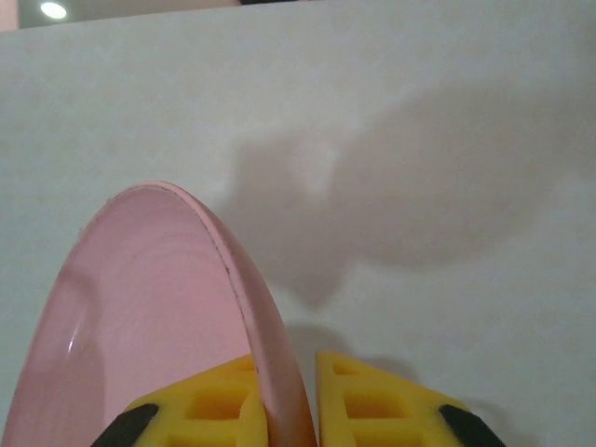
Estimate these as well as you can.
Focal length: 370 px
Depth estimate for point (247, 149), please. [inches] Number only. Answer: 18.5
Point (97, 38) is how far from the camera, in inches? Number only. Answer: 19.5
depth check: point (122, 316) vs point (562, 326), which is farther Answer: point (562, 326)
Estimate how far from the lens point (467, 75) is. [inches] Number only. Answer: 16.6
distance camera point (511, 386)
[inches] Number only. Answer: 17.8
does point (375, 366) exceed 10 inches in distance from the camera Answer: Yes.
